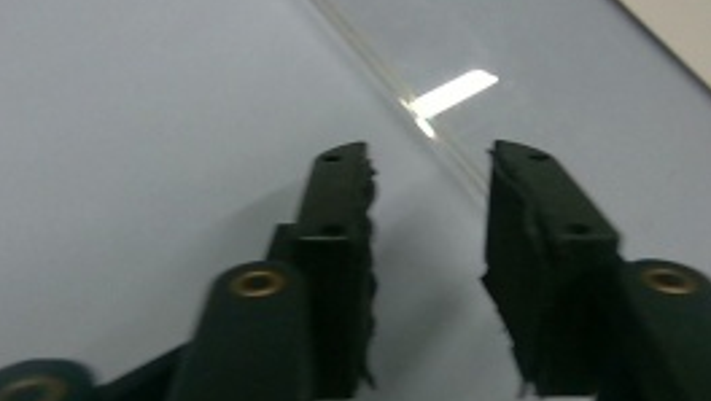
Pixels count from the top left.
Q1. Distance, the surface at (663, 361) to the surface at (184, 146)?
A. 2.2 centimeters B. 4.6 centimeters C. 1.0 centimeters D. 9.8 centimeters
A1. D.

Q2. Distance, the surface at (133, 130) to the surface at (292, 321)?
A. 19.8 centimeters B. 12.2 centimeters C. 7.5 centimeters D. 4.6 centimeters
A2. C.

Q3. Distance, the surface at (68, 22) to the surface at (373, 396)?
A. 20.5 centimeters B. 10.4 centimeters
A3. B.

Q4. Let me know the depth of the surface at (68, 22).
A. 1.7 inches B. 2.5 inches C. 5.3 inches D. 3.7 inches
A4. C.

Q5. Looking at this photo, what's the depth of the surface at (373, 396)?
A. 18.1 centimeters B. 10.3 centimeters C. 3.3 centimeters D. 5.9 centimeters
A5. B.

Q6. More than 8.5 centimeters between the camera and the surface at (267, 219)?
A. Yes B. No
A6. A.

